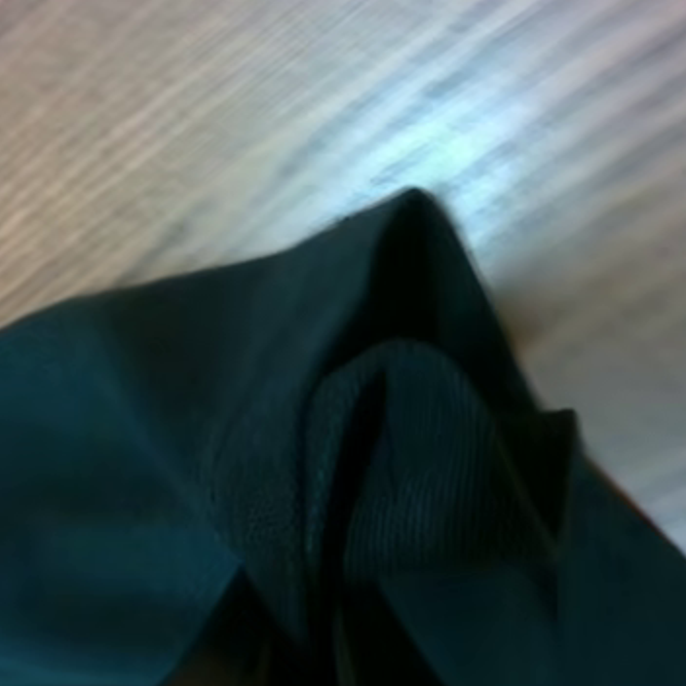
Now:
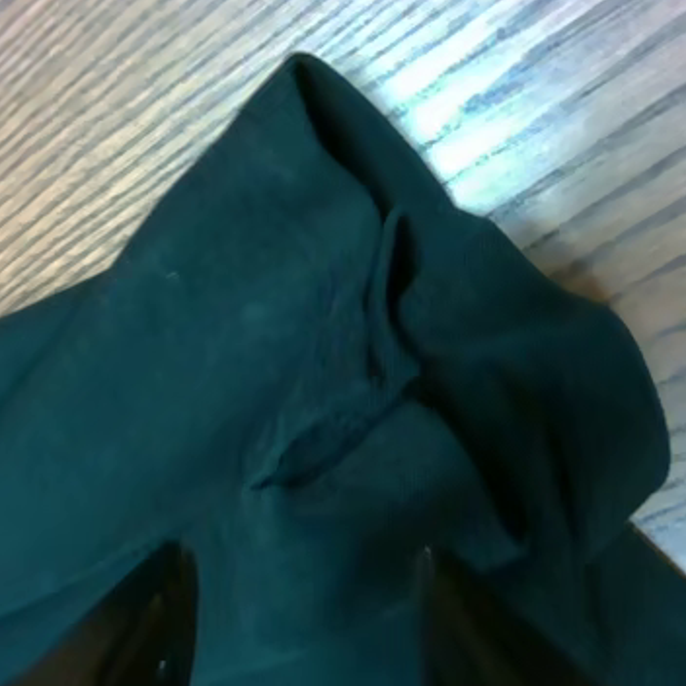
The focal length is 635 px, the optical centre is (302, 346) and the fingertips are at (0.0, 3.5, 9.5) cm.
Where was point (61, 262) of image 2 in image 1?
[82, 232]
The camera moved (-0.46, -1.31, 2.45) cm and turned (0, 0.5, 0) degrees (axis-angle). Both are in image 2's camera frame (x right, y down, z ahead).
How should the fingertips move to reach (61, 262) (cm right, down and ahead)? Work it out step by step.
Same point in image 1: (82, 232)
Lens distortion: small
Without the rotation = (82, 232) rotated by (0, -0.5, 0) degrees = (76, 232)
Parallax in y = 232 − 262 = -30 px
Pixels from centre = 232 − 346 = -114 px
Depth = (focal length × move down − pixels from centre × move ahead) ÷ parallax = (635 × (-1.31) − (-114) × 2.45) ÷ (-30) = (-831.85 − (-279.3)) ÷ (-30) = -552.55 ÷ (-30) = 18.4 cm
Right of the camera = (x − centre x) × depth ÷ focal length = (61 − 302) × 18.4 ÷ 635 = -7.0 cm
Down from the camera = (y − centre y) × depth ÷ focal length = (262 − 346) × 18.4 ÷ 635 = -2.4 cm
Offset = (right, down, depth) − fingertips = (-7.0, -2.4, 18.4) − (0.0, 3.5, 9.5) = (-7.0, -5.9, 8.9) cm
Would the fingertips close on that exact spot? no
